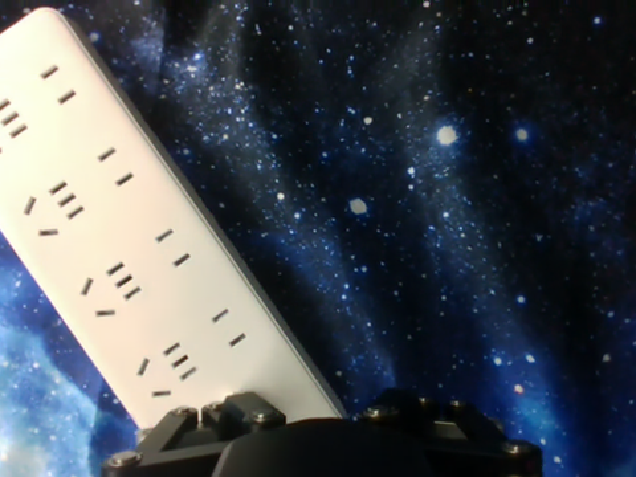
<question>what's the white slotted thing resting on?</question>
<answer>The white power strip is lying on a surface with a starry space print.</answer>
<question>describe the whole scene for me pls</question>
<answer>A white power strip with several sets of outlet slots lies diagonally on the left over a dark blue, star-patterned surface. The black jaws of a gripper show along the bottom edge. The right side of the view has only the space print.</answer>
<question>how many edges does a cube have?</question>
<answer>12 edges</answer>
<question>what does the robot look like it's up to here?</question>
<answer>The gripper seems to be positioned at the end of a power strip, possibly to grasp or move it, though the photo alone doesn't confirm which.</answer>
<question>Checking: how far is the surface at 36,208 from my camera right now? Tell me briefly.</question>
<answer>In this image, the depth of the surface at 36,208 is roughly 25.9 cm.</answer>
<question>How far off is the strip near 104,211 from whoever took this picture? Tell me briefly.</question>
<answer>The strip near 104,211 is at a depth of 25.8 cm.</answer>
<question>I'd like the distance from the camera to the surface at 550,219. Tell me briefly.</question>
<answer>From the lens, the surface at 550,219 is about 27.8 cm away.</answer>
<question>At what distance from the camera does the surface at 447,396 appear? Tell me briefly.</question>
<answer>The range from the camera to the surface at 447,396 is 28.0 cm.</answer>
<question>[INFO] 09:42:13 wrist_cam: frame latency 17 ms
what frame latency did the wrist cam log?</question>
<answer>The wrist cam logged a frame latency of 17 ms.</answer>
